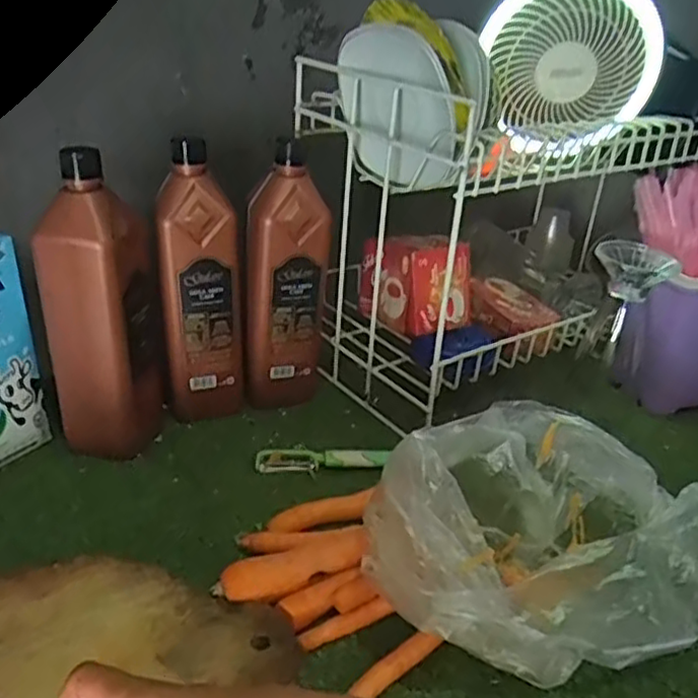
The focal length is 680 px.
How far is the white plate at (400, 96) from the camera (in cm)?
59.6
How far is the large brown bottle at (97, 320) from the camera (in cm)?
58.1
